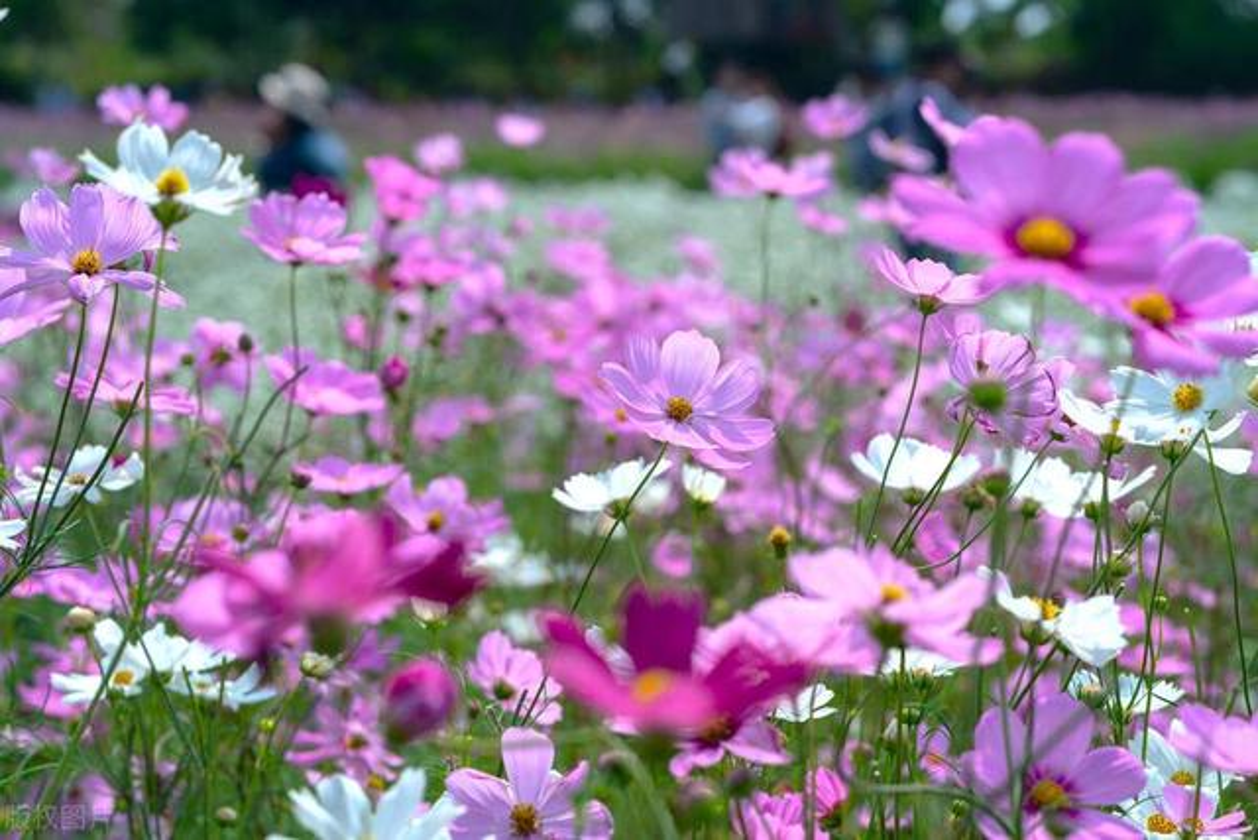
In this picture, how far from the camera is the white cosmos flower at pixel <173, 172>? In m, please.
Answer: 0.967 m
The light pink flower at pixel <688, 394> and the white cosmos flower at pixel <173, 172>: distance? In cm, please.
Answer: 22.7 cm
